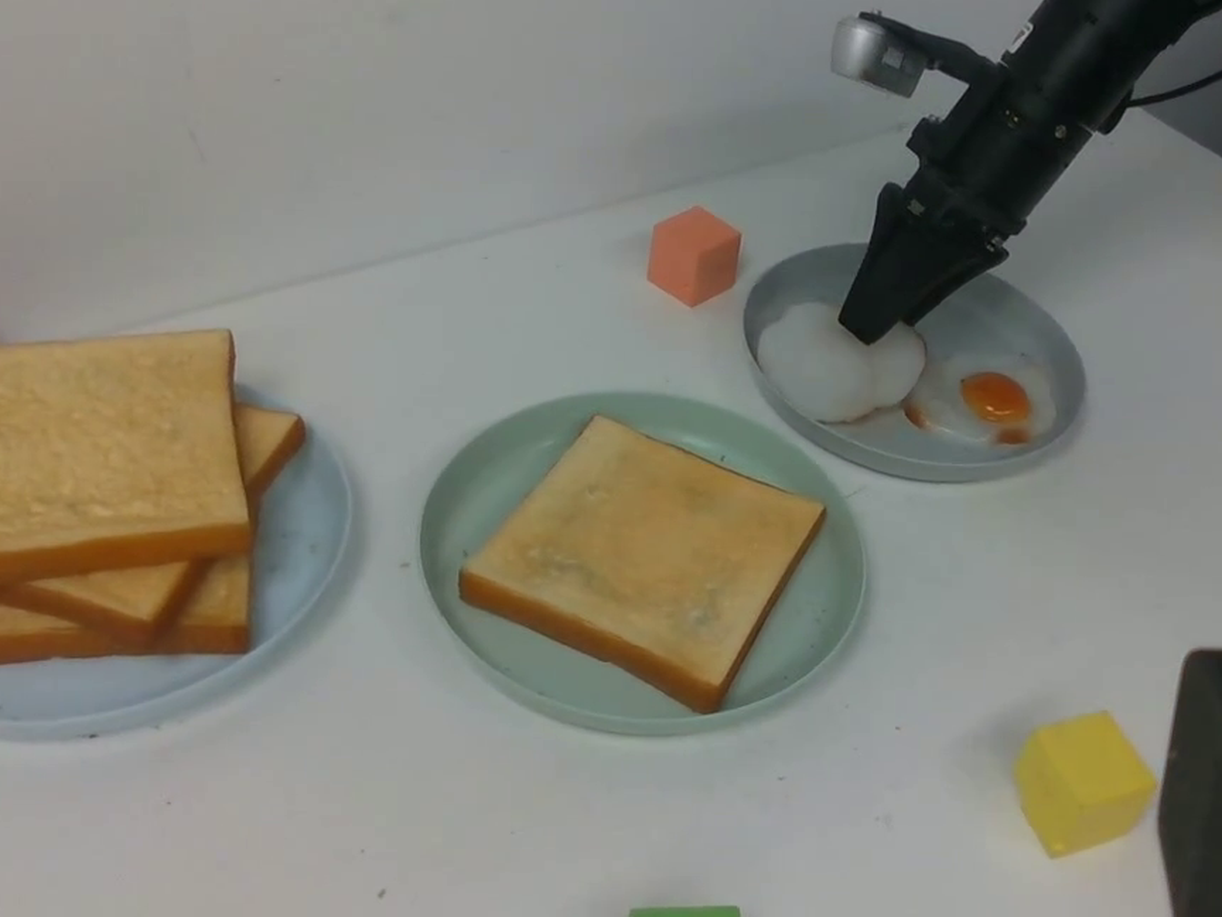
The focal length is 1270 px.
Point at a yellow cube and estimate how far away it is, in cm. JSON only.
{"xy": [1081, 781], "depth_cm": 47.3}
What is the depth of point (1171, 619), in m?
0.61
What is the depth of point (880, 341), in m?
0.64
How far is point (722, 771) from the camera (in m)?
0.49
